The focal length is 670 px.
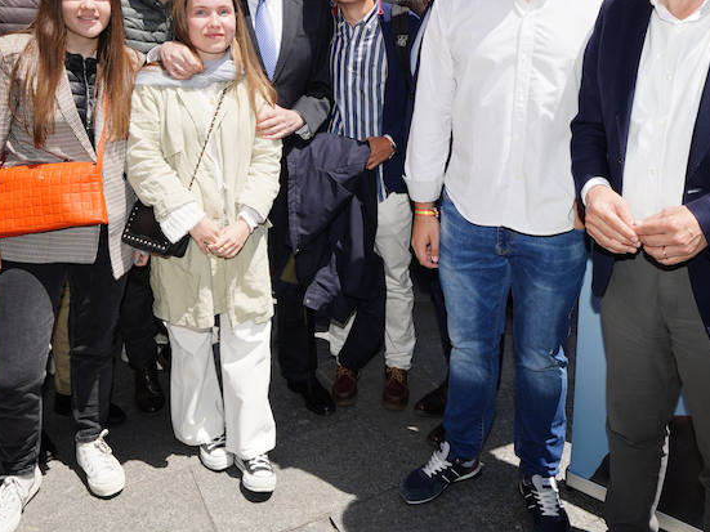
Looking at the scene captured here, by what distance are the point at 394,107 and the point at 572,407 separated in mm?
1579

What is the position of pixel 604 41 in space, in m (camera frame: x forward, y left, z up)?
(1.97, -0.80, 0.71)

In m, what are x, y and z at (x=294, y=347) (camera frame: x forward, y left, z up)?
(3.57, 0.29, -0.37)

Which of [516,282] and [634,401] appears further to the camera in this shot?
[516,282]

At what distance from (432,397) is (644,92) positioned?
216 cm

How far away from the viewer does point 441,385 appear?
3740 mm

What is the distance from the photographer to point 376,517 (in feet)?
9.54

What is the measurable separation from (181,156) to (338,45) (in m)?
1.03

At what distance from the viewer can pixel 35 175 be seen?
2.62m

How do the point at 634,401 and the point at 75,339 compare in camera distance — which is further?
the point at 75,339

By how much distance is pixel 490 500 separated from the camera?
9.78 feet

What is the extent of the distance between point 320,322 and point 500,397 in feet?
3.46

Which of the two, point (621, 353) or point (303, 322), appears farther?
point (303, 322)

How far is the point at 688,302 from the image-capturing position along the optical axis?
75.6 inches

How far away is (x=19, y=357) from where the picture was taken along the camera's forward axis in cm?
278

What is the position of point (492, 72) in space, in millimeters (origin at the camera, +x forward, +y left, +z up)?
(2334, -512, 718)

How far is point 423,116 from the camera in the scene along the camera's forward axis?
264 centimetres

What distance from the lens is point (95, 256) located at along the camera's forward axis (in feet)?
9.12

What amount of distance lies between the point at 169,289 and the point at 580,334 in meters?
1.70

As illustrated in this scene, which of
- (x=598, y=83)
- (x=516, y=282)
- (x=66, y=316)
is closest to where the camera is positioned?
(x=598, y=83)

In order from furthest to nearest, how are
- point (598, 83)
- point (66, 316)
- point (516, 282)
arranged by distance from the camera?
point (66, 316)
point (516, 282)
point (598, 83)

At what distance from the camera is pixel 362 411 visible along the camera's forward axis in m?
3.65

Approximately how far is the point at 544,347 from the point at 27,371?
1988 mm
